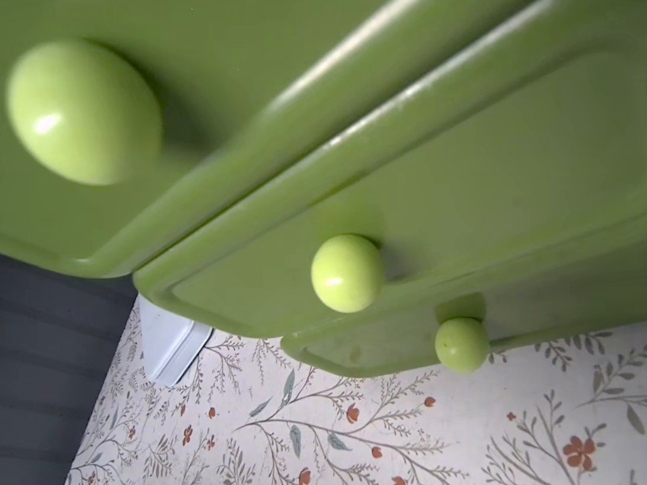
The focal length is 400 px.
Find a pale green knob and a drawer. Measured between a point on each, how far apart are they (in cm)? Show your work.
Pale green knob: at (84, 112), depth ≈ 7.0 cm
Drawer: at (558, 132), depth ≈ 8.8 cm
Offset across the image ≈ 9.1 cm
Depth offset = 8.8 − 7.0 = 1.8 cm
Distance = √(offset across the image² + depth offset²) = √(9.1² + 1.8²) = 9.3 cm
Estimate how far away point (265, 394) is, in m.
0.33
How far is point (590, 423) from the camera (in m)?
0.17
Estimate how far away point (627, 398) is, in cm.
16.8
